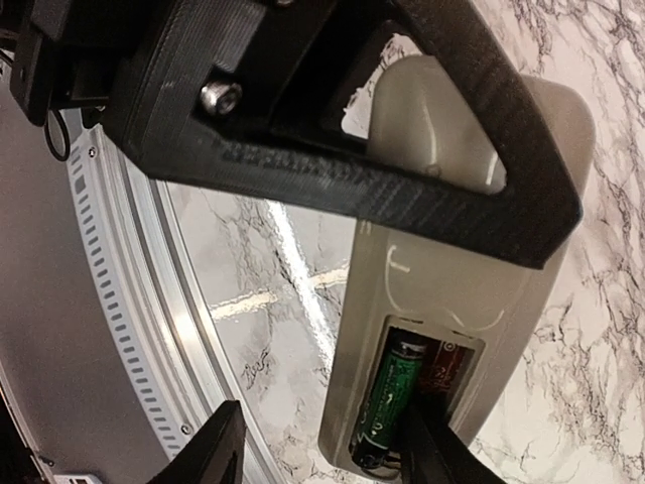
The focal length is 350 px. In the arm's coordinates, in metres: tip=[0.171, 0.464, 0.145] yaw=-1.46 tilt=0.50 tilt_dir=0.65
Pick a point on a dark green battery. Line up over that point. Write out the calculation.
Dark green battery: at (404, 352)
Spot straight below the gripper: (325, 406)
Offset right in the image ≈ 0.023 m
Offset up in the image ≈ 0.024 m
Image right, in the arm's axes = (cos(yaw), sin(yaw)) = (cos(-1.46), sin(-1.46)) = (0.111, -0.994)
Image up, in the arm's axes = (-sin(yaw), cos(yaw)) = (0.994, 0.111)
Move = offset right * image right + offset up * image up = 0.023 * (0.111, -0.994) + 0.024 * (0.994, 0.111) = (0.026, -0.020) m
New position = tip + move = (0.171, 0.464) + (0.026, -0.020) = (0.197, 0.444) m
Length of the move = sqrt(0.026^2 + (-0.020)^2) = 0.033 m
Lined up to begin with (within 0.02 m)? 0.033 >= 0.02, so no
